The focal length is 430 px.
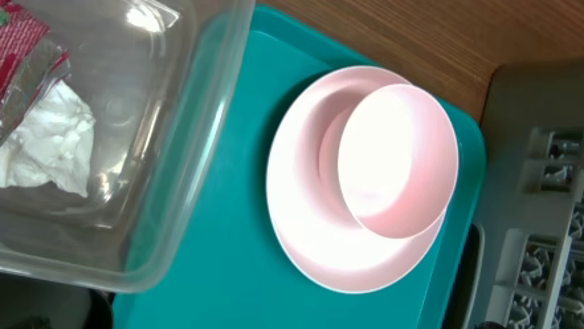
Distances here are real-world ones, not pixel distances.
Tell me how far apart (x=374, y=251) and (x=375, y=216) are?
3.3 centimetres

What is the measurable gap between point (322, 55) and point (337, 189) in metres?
0.11

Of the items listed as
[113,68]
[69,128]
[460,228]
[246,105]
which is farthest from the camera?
[460,228]

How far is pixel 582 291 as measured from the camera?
1.656 ft

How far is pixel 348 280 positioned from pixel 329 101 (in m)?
0.15

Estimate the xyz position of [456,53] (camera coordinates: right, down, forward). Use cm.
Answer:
(16.0, -10.8, 43.8)

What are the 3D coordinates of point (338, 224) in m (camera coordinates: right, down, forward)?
(0.039, 0.051, 0.365)

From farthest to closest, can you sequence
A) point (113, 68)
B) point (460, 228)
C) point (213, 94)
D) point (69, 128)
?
point (460, 228) → point (113, 68) → point (69, 128) → point (213, 94)

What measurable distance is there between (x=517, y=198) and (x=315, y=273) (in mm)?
204

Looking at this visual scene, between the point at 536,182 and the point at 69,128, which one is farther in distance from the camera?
the point at 536,182

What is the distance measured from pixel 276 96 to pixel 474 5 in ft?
0.80

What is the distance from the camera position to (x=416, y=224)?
0.35 metres

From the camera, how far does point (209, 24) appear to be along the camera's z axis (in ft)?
0.95

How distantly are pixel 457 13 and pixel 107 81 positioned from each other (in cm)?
33.6

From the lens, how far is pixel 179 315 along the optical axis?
12.21 inches

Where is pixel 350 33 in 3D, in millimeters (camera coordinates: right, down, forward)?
(49, -112, 379)

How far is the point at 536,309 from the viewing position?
1.196 feet

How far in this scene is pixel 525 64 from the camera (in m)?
0.45

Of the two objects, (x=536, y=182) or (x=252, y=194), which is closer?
(x=252, y=194)

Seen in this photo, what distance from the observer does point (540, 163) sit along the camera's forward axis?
39.7 centimetres

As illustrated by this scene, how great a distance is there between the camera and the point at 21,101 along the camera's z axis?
211 mm

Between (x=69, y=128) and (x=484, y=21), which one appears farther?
(x=484, y=21)

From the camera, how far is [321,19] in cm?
36.5
